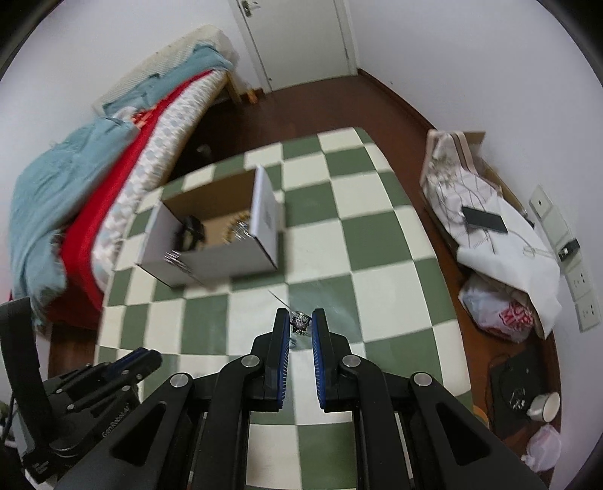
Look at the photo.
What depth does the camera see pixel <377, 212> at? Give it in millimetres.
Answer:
297 millimetres
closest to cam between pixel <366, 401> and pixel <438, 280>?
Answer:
Pixel <366, 401>
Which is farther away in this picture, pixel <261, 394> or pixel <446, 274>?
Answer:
Pixel <446, 274>
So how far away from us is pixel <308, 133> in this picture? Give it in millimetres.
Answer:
1234 millimetres
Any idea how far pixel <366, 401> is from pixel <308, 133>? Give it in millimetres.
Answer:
1404 millimetres
